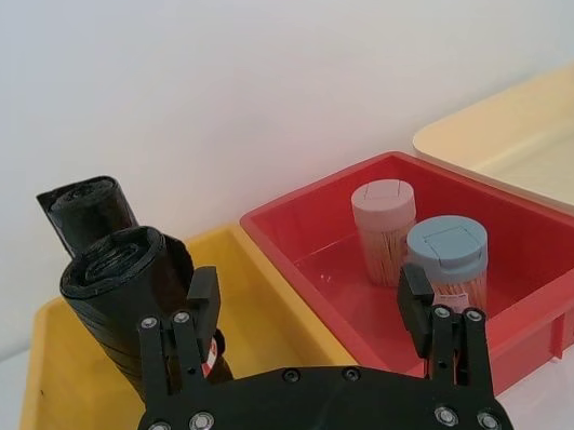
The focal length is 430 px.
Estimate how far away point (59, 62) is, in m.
0.326
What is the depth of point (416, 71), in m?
0.471
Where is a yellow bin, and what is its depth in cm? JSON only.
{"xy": [37, 408], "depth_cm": 25.1}
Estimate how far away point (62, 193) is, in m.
0.242
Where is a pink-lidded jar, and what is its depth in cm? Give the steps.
Location: (381, 229)
Opposite edges: (383, 179), (383, 284)
Span in pixels = 284 - 179 = 105 px
Real span ≈ 8.6 cm
Distance = focal length × real span / span in pixels = 430 × 8.6 / 105 = 35.2 cm
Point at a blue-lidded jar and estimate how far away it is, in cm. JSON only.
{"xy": [445, 257], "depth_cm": 25.0}
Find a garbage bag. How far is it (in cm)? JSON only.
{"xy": [119, 289], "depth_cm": 17.0}
